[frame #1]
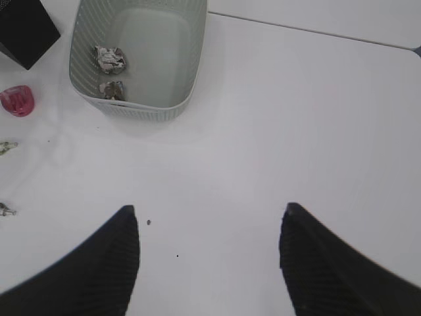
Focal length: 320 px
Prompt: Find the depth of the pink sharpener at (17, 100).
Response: 44.0 centimetres.

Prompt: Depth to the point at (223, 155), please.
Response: 46.8 centimetres.

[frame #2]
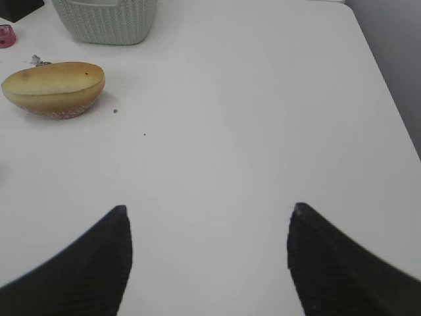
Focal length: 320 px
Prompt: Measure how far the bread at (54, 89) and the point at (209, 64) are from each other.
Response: 23.0 centimetres.

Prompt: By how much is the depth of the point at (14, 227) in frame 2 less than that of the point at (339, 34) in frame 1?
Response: 19.9 centimetres.

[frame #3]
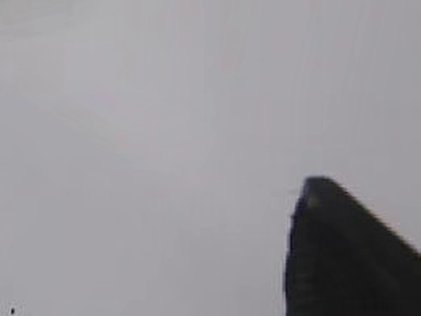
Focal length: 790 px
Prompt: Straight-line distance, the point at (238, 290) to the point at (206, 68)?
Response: 12.8 centimetres.

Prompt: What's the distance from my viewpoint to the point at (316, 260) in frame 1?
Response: 8.5 centimetres.

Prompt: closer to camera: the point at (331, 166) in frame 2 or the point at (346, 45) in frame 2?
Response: The point at (331, 166) in frame 2.

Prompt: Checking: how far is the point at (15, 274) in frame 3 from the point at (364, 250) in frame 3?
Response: 36.5 centimetres.

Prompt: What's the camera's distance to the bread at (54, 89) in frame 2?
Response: 38.5 centimetres.

